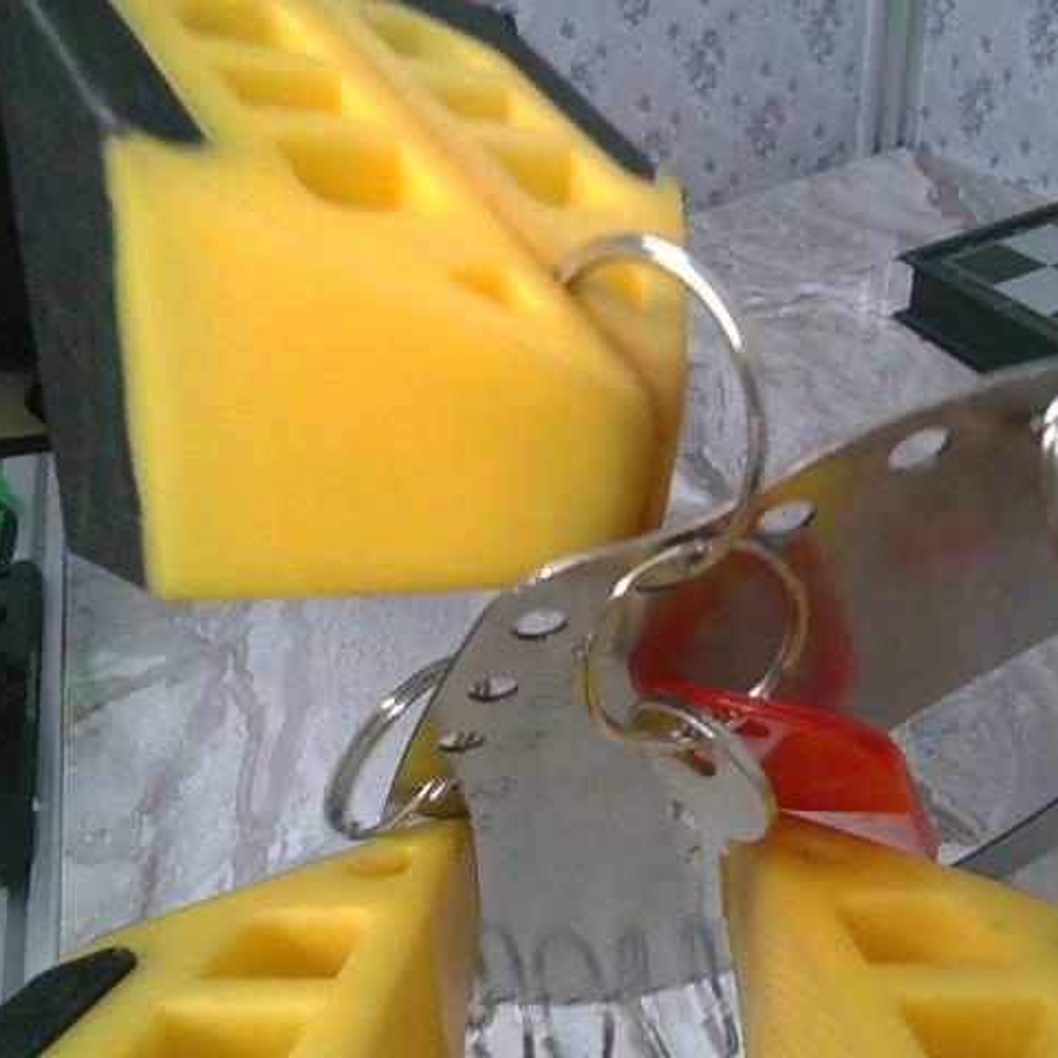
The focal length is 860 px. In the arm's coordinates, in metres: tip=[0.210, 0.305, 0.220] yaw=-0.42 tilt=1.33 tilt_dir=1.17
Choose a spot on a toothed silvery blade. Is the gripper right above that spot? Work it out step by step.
Toothed silvery blade: pixel (589, 929)
Going straight down, the gripper lands at: (601, 855)
Offset right in the picture ≈ -0.003 m
Offset up in the picture ≈ -0.001 m
Picture right, in the arm's axes = (cos(yaw), sin(yaw)) = (cos(-0.42), sin(-0.42)) = (0.913, -0.408)
Picture up, in the arm's axes = (-sin(yaw), cos(yaw)) = (0.408, 0.913)
Move = offset right × picture right + offset up × picture up = -0.003 × (0.913, -0.408) + (-0.001) × (0.408, 0.913) = (-0.003, 0.000) m
Goal = tip + move = (0.210, 0.305) + (-0.003, 0.000) = (0.207, 0.305) m
Length of the move = √((-0.003)² + 0.000²) = 0.003 m
Lined up (within 0.02 m)? 0.003 < 0.02, so yes
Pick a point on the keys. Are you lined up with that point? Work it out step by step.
Keys: pixel (821, 761)
Going straight down, the gripper lands at: (601, 855)
Offset right in the picture ≈ 0.023 m
Offset up in the picture ≈ -0.002 m
Picture right, in the arm's axes = (cos(yaw), sin(yaw)) = (cos(-0.42), sin(-0.42)) = (0.913, -0.408)
Picture up, in the arm's axes = (-sin(yaw), cos(yaw)) = (0.408, 0.913)
Move = offset right × picture right + offset up × picture up = 0.023 × (0.913, -0.408) + (-0.002) × (0.408, 0.913) = (0.020, -0.011) m
Goal = tip + move = (0.210, 0.305) + (0.020, -0.011) = (0.230, 0.294) m
Length of the move = √(0.020² + (-0.011)²) = 0.023 m
Lined up (within 0.02 m)? 0.023 ≥ 0.02, so no
